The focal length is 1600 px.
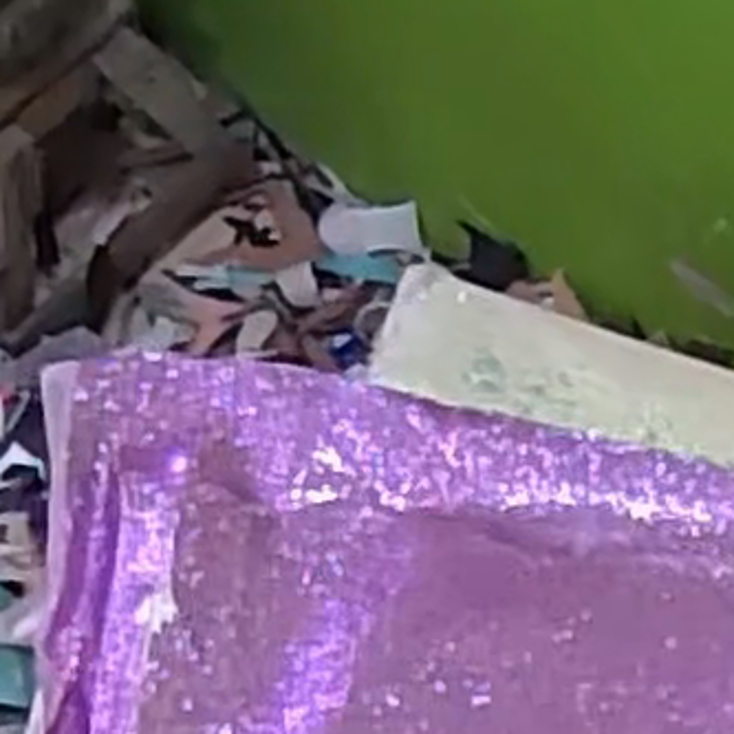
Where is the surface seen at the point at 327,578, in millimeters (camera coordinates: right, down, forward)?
(-14, 76, 574)

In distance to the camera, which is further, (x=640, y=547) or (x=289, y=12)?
(x=289, y=12)

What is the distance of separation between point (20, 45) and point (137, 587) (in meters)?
0.69

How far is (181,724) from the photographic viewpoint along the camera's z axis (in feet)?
1.75

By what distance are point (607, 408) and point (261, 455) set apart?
0.13 m

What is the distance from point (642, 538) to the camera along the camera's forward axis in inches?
22.68

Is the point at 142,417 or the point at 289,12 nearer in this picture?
the point at 142,417

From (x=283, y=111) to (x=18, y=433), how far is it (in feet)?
1.32

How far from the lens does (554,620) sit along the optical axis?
55.6cm

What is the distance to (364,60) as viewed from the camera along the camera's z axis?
4.793ft

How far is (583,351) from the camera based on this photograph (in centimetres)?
61.6

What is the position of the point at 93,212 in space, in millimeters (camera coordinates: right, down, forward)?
(-263, -148, 1538)

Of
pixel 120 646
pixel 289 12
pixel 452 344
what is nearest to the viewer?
pixel 120 646

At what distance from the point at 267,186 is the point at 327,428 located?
0.99m

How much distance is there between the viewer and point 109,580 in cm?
57.2

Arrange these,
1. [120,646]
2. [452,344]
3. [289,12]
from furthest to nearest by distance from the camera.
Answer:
[289,12]
[452,344]
[120,646]

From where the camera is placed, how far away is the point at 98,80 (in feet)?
4.15

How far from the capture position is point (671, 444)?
59.5cm

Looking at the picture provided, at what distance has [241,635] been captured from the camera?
21.87 inches

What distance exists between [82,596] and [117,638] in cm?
2.6

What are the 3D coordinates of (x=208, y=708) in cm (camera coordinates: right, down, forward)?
(-5.3, 11.5, 53.8)

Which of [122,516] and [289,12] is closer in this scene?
[122,516]
